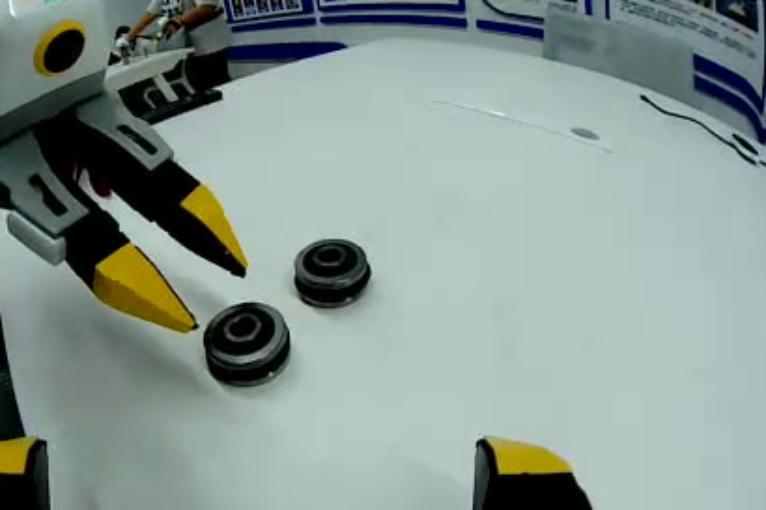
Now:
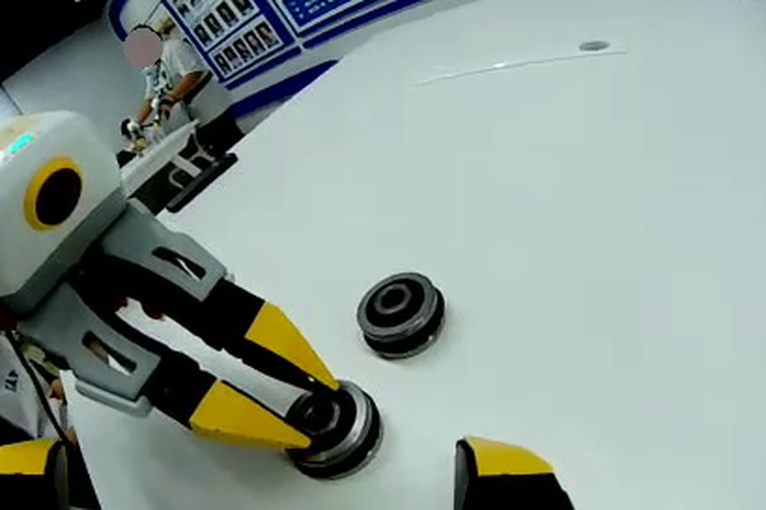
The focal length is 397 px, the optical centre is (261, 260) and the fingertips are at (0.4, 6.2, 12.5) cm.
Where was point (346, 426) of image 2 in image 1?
[261, 343]
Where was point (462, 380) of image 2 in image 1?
[375, 340]
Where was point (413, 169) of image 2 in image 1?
[381, 164]
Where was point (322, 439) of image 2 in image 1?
[235, 346]
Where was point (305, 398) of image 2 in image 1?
[233, 310]
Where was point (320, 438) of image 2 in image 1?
[235, 344]
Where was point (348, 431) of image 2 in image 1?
[261, 347]
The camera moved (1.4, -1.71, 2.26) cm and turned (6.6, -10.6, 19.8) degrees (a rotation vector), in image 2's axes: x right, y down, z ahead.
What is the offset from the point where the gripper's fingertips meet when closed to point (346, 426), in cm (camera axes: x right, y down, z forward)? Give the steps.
Match in image 1: (261, 343)
Lens distortion: too large to triangulate
Depth by eye ≈ 14.6 cm
Right of the camera ≈ 3.4 cm
Down from the camera ≈ 6.7 cm
From the fingertips = (right, down, depth) - fingertips = (3.4, 6.7, 14.6) - (0.4, 6.2, 12.5) = (3.0, 0.5, 2.1) cm
Would closing now pinch that exact spot? no
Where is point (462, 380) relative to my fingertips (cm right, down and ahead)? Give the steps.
Match in image 1: (375, 340)
Lens distortion: too large to triangulate
Depth by eye ≈ 14.8 cm
Right of the camera ≈ 8.6 cm
Down from the camera ≈ 5.1 cm
From the fingertips = (right, down, depth) - fingertips = (8.6, 5.1, 14.8) - (0.4, 6.2, 12.5) = (8.2, -1.1, 2.3) cm
Would closing now pinch that exact spot? no
